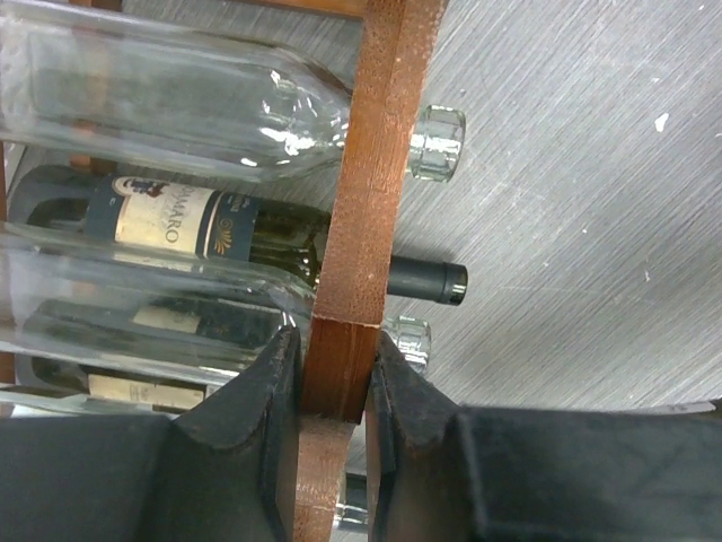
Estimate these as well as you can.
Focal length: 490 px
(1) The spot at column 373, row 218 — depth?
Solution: 4.5 in.
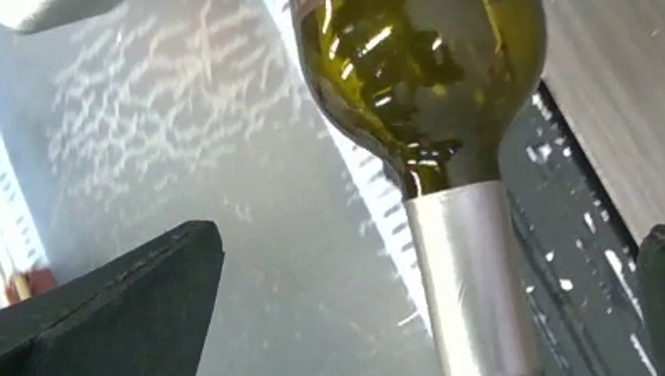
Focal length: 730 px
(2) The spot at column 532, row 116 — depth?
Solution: 14.0 in.
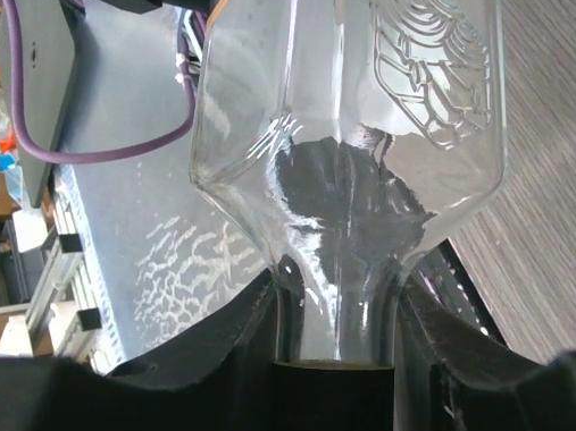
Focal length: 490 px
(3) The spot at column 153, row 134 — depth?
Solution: 21.1 in.
